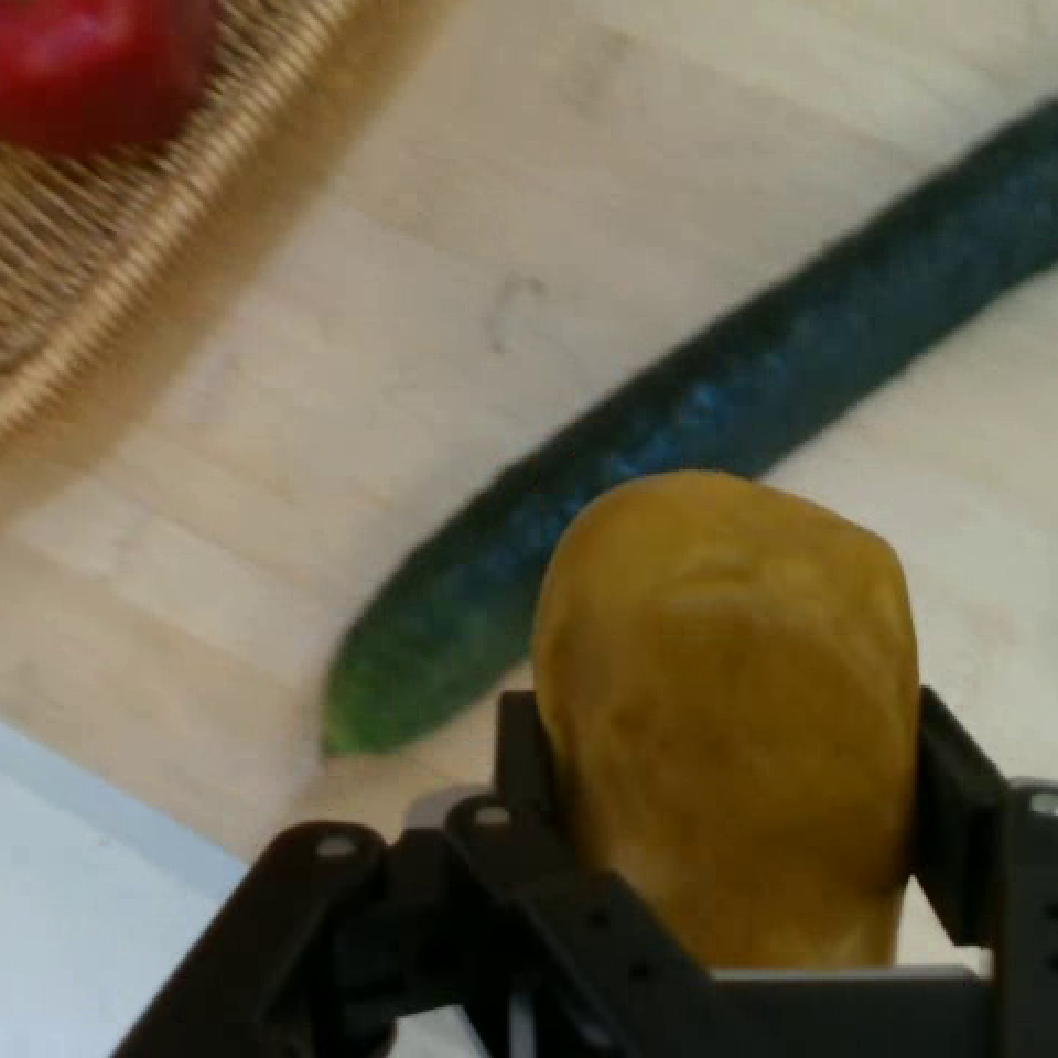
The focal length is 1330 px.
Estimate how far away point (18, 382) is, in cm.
28.5
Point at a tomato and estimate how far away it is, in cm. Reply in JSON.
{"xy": [69, 78], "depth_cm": 31.3}
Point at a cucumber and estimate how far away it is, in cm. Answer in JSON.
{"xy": [765, 375], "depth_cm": 30.7}
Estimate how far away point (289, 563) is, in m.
0.354
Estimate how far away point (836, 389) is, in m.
0.312
